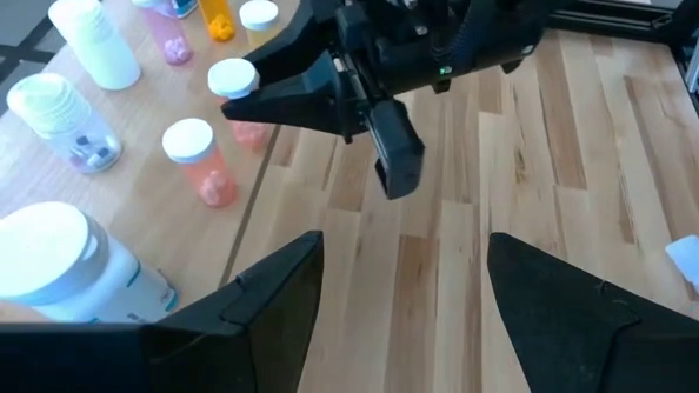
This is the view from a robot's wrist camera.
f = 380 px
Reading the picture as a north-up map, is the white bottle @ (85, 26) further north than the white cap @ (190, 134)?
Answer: Yes.
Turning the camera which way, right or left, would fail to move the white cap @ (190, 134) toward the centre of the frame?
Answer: Right.
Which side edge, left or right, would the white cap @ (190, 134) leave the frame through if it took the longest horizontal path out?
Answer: Right.
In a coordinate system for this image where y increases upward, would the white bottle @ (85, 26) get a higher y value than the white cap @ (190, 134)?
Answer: Yes.
